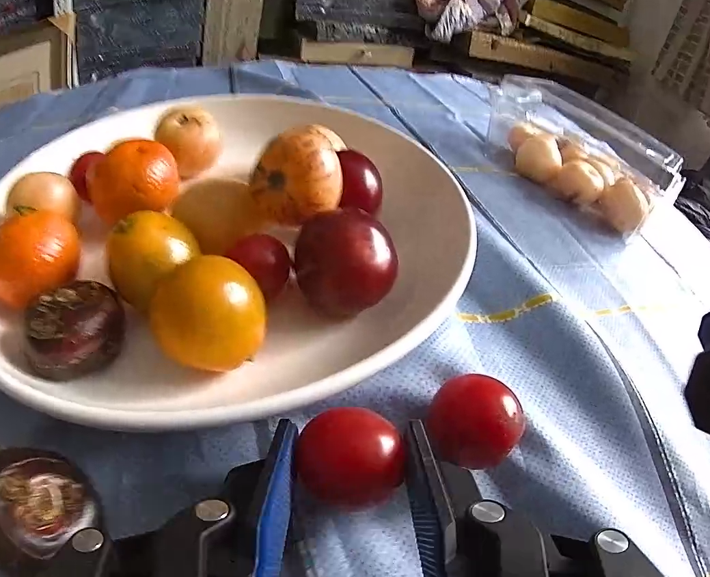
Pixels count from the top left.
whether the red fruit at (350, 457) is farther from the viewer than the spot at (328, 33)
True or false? false
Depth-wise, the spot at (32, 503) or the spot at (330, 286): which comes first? the spot at (32, 503)
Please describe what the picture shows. A gripper holds a small red, round fruit above a blue cloth, near a white dish of assorted round fruits and a transparent container of pale, round items.
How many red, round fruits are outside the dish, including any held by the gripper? There are two red, round fruits outside the dish.
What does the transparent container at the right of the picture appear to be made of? It appears to be made of clear plastic.
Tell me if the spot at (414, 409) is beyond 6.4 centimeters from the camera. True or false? true
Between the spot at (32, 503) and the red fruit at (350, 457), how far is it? 8.9 centimeters
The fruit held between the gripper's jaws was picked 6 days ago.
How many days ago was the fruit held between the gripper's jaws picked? It was picked 6 days ago.
